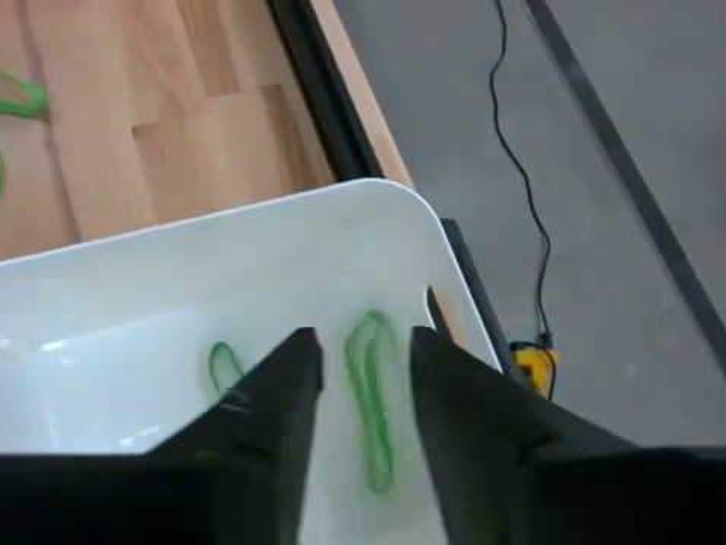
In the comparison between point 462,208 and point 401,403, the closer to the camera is point 401,403.
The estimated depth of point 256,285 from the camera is 22.2 cm.
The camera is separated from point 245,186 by 25.6 cm.
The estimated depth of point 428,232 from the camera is 18.1 cm.
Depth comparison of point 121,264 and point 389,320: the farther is point 389,320.
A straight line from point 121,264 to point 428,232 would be 10.9 cm long.
